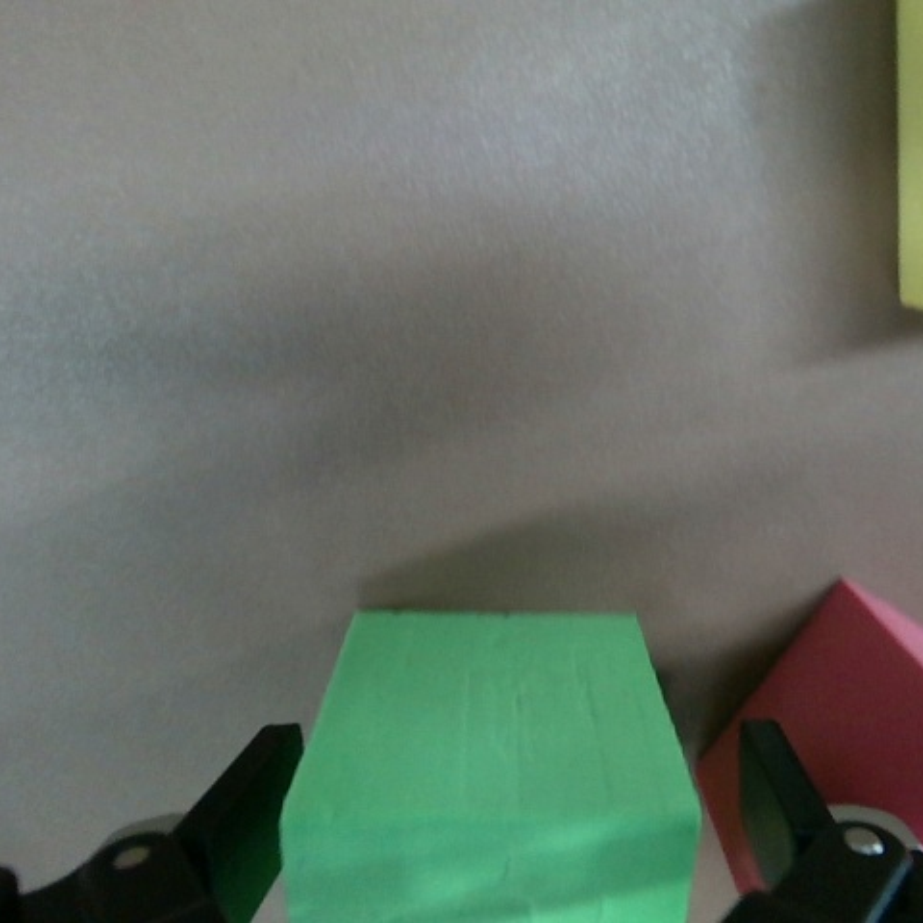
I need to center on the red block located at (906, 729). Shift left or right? That's right.
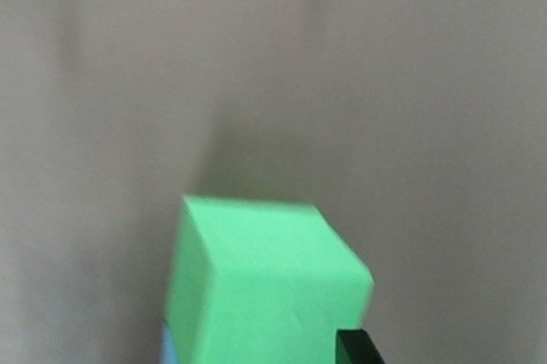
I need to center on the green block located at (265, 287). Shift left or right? That's right.
